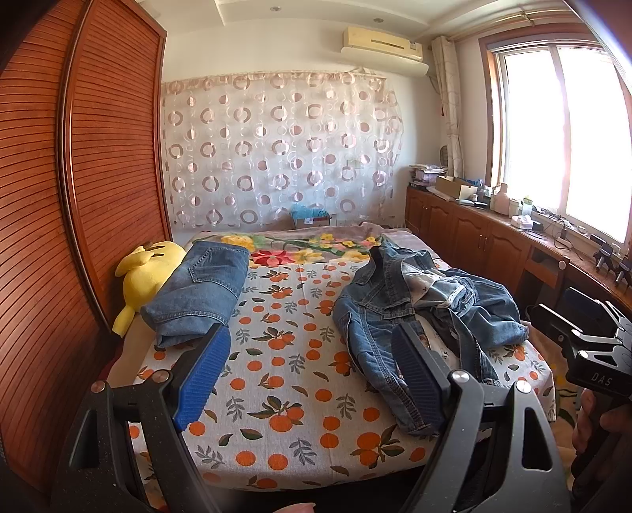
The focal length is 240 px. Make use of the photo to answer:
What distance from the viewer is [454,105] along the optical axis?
5.405 feet

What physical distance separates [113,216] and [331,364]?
0.916 meters

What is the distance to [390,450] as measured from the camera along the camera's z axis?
0.196 m

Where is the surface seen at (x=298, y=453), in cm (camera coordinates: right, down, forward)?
(-1.2, 19.5, 19.9)

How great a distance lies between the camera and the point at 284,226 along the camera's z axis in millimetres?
2252

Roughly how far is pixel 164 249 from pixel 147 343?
1.327 feet

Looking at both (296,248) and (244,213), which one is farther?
(244,213)

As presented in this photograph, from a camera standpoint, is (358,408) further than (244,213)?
No

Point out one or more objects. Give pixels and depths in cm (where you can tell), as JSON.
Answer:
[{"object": "yellow plush toy", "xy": [146, 272], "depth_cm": 67.1}, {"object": "folded jeans", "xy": [198, 292], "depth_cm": 36.8}, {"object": "bed", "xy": [292, 379], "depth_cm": 29.9}, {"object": "ribbed wooden wardrobe", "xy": [59, 197]}]

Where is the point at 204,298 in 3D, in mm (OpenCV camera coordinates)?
(-167, 52, 364)

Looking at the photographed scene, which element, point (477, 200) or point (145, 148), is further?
point (477, 200)

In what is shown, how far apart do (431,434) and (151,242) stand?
46.93 inches

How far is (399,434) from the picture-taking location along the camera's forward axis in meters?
0.213

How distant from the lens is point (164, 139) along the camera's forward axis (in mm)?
1708

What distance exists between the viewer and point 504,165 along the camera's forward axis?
144.8cm

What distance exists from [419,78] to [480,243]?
74.03 inches

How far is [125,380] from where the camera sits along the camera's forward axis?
0.452 m

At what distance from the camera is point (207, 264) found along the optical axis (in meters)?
0.454
